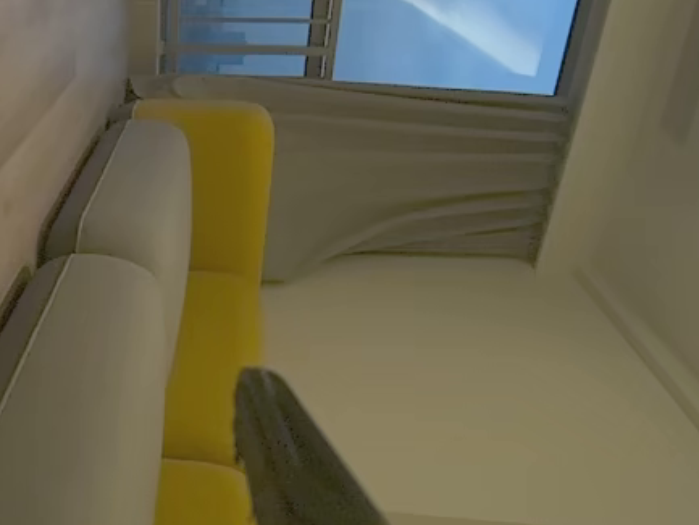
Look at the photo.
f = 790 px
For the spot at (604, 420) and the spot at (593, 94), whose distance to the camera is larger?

The spot at (593, 94)

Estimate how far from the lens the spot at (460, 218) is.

4.20 m

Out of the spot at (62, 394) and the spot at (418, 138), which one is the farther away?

The spot at (418, 138)

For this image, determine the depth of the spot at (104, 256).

1.86 m

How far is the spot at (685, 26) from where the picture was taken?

4.07 m

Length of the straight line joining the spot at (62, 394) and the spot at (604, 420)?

2.45 m

